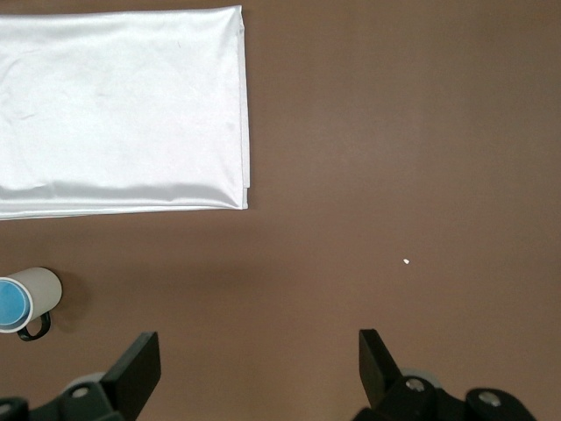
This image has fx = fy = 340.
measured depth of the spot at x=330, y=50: 59.4cm
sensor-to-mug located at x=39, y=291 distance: 57.5cm
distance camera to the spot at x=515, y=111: 59.8cm
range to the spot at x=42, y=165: 61.4cm
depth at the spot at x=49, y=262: 63.8cm
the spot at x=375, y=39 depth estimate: 59.0cm
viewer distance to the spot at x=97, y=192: 61.5cm
